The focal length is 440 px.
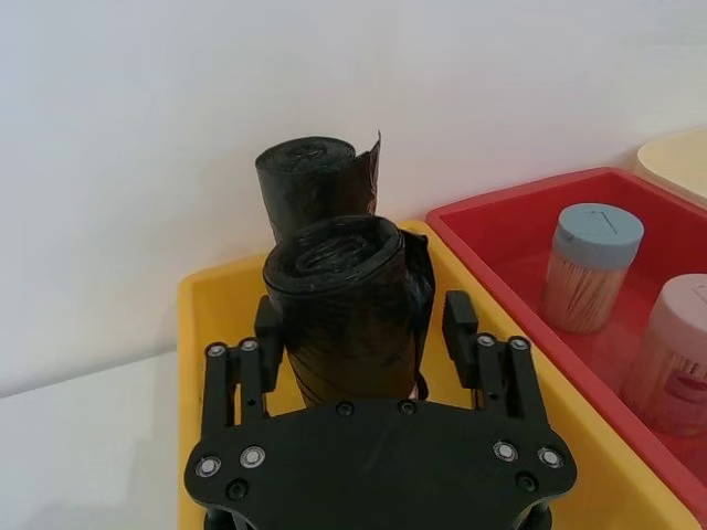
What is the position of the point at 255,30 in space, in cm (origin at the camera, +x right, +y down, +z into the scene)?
(-5.7, -13.0, 24.7)

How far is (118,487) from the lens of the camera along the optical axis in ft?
0.797

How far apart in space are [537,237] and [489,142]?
0.316 feet

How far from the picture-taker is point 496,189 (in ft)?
1.210

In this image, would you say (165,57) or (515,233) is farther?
(515,233)

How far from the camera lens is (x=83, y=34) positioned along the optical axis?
22.1 cm

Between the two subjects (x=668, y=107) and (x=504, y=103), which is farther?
(x=668, y=107)

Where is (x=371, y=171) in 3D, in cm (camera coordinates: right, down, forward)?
(0.7, -3.9, 19.9)

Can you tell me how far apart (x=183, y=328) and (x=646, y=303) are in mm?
320

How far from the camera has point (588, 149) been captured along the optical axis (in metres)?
0.379

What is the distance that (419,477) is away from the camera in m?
0.098

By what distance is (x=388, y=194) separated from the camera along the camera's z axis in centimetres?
33.5

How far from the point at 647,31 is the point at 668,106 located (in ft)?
0.271

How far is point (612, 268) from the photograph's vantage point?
0.839 feet

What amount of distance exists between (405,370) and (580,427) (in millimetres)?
75

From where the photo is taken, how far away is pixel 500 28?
29.6 cm

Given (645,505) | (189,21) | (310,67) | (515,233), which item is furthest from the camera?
(515,233)
